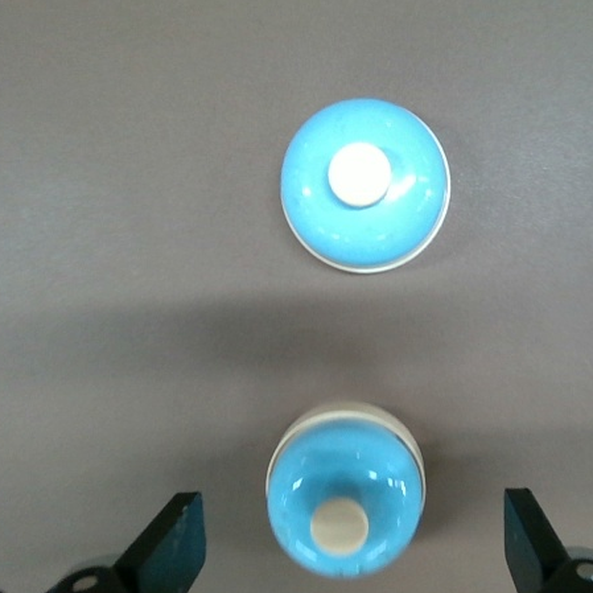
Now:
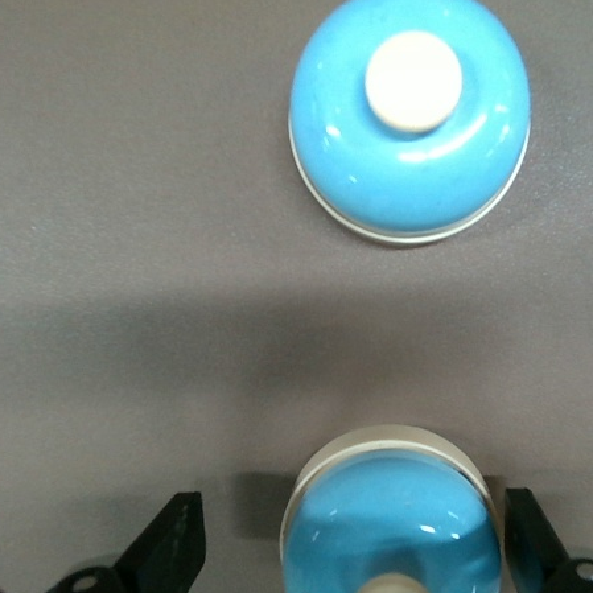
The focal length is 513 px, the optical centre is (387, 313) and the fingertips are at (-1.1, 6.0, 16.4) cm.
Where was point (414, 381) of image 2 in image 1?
[367, 370]
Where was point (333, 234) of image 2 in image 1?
[312, 262]
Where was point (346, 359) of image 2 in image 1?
[318, 353]
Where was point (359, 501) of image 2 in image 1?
[322, 451]
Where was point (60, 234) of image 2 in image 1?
[112, 256]
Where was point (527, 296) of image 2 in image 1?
[452, 311]
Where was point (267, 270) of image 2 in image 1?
[263, 286]
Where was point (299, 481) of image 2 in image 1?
[281, 440]
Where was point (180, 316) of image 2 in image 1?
[197, 318]
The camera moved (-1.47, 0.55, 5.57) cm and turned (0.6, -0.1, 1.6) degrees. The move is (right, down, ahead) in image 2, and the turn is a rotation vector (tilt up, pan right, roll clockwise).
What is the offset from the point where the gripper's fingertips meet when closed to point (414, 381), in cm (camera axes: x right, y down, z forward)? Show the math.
Same point in image 1: (367, 370)
Lens distortion: small
Corrected for the turn = (367, 370) rotated by (-0.6, 0.1, -1.6) degrees = (370, 376)
Shift in x = 370 - 414 = -44 px
Pixels from centre = 370 - 387 = -17 px
Depth = (focal length * move right - pixels from centre * move ahead) / shift = (513 * (-1.47) - (-17) * 5.57) / (-44) = (-754.11 - (-94.69)) / (-44) = -659.42 / (-44) = 15.0 cm
Right of the camera = (x - centre x) * depth / focal length = (414 - 387) * 15.0 / 513 = 0.8 cm
Down from the camera = (y - centre y) * depth / focal length = (381 - 313) * 15.0 / 513 = 2.0 cm
From the fingertips = (right, down, depth) - fingertips = (0.8, 2.0, 15.0) - (-1.1, 6.0, 16.4) = (1.9, -4.0, -1.4) cm
Between the fingers? no
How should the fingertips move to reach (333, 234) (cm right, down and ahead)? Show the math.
Same point in image 1: (312, 262)
Lens distortion: small
Corrected for the turn = (312, 262) rotated by (-0.6, 0.1, -1.6) degrees = (312, 270)
Shift in y = 270 - 234 = 36 px
Pixels from centre = 270 - 313 = -43 px
Depth = (focal length * move down - pixels from centre * move ahead) / shift = (513 * 0.55 - (-43) * 5.57) / 36 = (282.15 - (-239.51)) / 36 = 521.66 / 36 = 14.5 cm
Right of the camera = (x - centre x) * depth / focal length = (333 - 387) * 14.5 / 513 = -1.5 cm
Down from the camera = (y - centre y) * depth / focal length = (234 - 313) * 14.5 / 513 = -2.2 cm
From the fingertips = (right, down, depth) - fingertips = (-1.5, -2.2, 14.5) - (-1.1, 6.0, 16.4) = (-0.4, -8.2, -1.9) cm
Between the fingers? no
